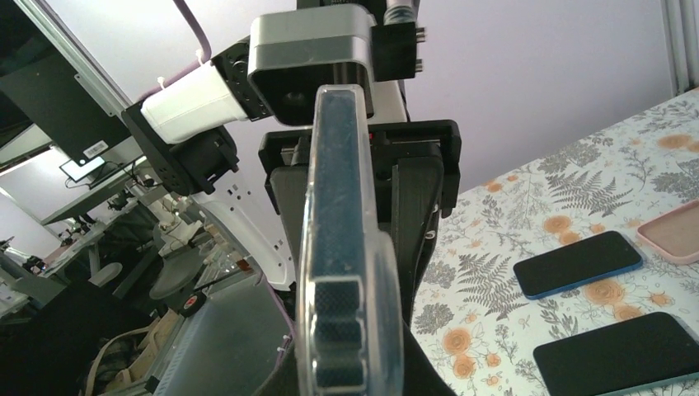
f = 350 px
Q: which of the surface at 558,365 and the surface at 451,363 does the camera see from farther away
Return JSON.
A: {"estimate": "surface at 451,363"}
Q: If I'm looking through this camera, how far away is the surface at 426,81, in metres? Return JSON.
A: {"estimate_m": 0.716}
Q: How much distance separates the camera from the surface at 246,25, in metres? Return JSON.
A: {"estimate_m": 0.673}
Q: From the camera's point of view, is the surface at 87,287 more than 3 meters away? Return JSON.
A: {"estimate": false}
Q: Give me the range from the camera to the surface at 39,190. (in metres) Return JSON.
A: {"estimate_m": 3.459}
